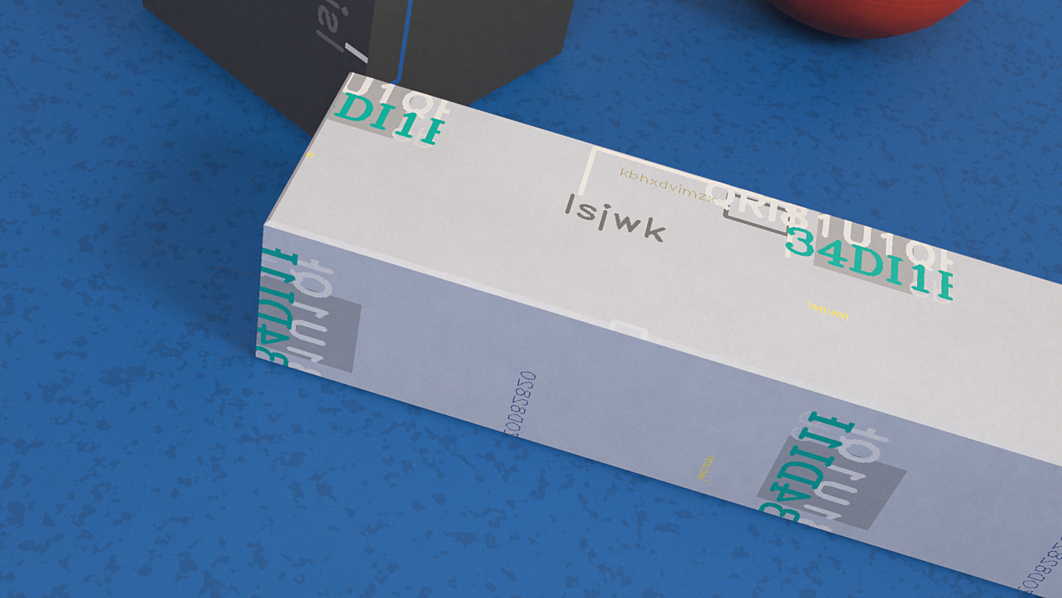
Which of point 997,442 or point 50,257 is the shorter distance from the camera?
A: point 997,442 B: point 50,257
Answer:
A
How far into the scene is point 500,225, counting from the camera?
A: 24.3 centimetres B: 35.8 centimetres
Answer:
A
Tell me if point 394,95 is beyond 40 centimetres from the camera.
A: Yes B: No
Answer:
B
